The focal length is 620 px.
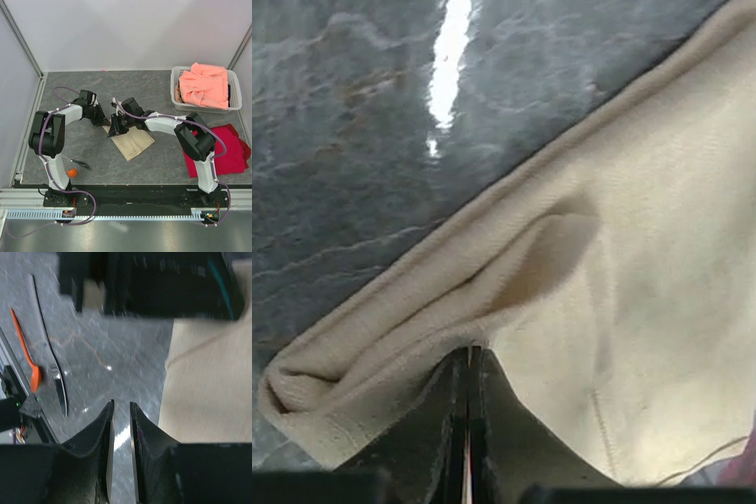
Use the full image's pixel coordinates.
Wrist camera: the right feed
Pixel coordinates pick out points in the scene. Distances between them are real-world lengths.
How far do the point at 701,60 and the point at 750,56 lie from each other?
1.2 centimetres

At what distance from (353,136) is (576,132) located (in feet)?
0.191

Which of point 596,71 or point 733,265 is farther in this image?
point 733,265

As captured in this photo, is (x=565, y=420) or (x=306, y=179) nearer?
(x=306, y=179)

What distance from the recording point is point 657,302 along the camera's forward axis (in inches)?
7.74

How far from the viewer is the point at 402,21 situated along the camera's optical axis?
0.364 ft

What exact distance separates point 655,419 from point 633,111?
14.5 cm

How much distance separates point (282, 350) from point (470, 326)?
0.134 feet

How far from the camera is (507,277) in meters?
0.143

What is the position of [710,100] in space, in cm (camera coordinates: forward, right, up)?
(15.5, 5.0, 3.7)

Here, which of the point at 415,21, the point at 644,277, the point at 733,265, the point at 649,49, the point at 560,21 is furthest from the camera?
the point at 733,265

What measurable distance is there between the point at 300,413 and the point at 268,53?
0.238 feet

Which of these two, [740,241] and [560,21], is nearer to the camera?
[560,21]

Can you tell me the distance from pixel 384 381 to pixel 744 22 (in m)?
0.128

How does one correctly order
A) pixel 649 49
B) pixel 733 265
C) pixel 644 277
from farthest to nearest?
pixel 733 265 → pixel 644 277 → pixel 649 49

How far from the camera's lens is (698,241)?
0.187 metres

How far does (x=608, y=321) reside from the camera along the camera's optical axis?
0.606 ft

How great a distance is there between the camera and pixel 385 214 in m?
0.130

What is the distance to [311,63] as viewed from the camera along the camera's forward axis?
0.104m

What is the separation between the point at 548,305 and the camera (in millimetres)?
147

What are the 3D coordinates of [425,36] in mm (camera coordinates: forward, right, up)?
(115, -15, 39)

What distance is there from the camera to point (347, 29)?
105 mm

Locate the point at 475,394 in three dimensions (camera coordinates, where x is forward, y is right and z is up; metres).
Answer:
(0.113, -0.005, -0.026)
